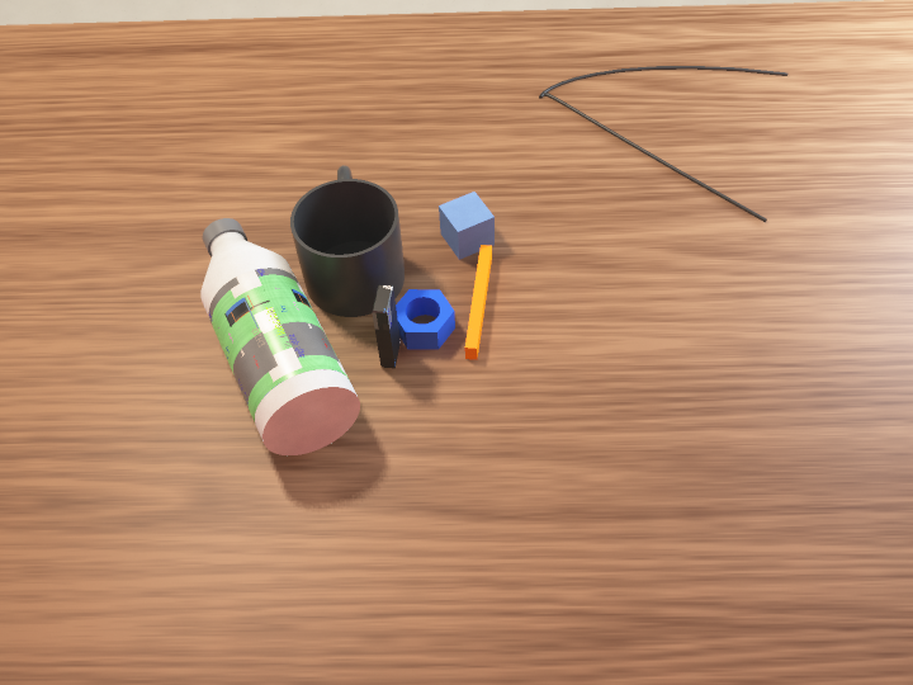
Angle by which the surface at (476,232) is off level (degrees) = 89
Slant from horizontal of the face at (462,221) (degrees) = 1
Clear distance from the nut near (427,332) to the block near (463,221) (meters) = 0.05
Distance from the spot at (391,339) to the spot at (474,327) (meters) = 0.06
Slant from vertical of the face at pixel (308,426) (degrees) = 0
